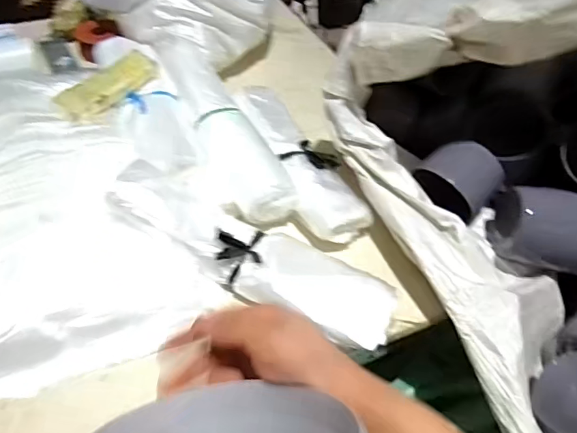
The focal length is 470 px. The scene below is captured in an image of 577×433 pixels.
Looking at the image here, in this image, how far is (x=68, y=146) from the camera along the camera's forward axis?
0.666 meters

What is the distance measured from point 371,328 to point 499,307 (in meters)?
0.152

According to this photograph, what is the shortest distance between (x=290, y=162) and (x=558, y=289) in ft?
1.357

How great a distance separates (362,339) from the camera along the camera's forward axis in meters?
0.554

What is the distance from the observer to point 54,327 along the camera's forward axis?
526mm

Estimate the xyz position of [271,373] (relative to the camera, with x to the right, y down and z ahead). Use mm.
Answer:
(-11, 98, 295)

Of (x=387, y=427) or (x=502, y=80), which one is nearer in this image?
(x=387, y=427)

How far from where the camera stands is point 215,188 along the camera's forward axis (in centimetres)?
71.5

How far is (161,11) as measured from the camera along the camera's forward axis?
88.3 centimetres

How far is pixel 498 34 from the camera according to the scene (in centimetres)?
55.9

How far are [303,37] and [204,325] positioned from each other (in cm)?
92.3

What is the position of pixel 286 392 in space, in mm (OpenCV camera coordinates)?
(-1, 111, 299)

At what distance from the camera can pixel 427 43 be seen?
589 millimetres

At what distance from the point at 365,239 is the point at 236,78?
1.558 feet

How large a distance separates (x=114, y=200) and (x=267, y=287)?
0.223 m

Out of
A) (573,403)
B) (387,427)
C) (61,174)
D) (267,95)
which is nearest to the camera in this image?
(387,427)

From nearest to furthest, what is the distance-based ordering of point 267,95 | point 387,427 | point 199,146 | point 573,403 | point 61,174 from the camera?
point 387,427 → point 573,403 → point 61,174 → point 199,146 → point 267,95

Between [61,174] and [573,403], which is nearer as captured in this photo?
[573,403]

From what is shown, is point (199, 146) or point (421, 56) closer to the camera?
point (421, 56)

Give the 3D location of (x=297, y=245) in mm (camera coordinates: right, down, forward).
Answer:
(11, 38, 621)

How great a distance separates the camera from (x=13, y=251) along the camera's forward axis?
0.564 meters

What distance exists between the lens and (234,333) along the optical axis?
12.40 inches

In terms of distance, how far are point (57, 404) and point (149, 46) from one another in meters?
0.676
